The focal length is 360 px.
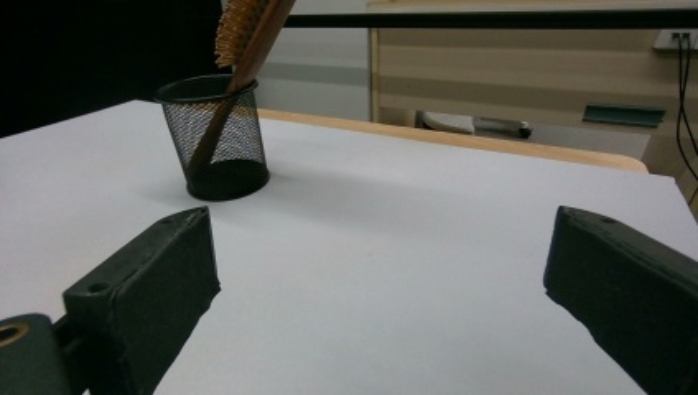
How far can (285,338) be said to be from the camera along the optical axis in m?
0.199

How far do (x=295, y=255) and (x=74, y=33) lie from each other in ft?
4.902

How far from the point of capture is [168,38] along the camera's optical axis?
1.463 meters

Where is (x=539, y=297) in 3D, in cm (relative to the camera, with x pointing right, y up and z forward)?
(11.6, -6.1, 21.6)

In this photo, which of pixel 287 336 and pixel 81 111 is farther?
pixel 81 111

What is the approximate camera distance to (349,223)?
0.296 metres

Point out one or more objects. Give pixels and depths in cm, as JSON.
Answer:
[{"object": "cup", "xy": [213, 148], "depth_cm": 31.1}]

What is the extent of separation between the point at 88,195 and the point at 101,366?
0.370 meters

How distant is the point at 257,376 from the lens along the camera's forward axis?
18.0 cm

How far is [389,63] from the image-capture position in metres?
1.460

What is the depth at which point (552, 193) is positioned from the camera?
1.051ft

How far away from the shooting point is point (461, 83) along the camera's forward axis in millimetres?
1374

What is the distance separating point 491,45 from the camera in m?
1.260

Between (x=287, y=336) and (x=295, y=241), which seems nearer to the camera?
(x=287, y=336)

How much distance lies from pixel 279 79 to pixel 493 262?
63.82 inches

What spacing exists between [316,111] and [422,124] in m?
0.703

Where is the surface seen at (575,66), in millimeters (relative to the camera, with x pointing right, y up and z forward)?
(754, 433, 1177)

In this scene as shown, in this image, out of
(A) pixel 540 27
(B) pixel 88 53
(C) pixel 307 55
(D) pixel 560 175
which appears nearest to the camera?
(D) pixel 560 175
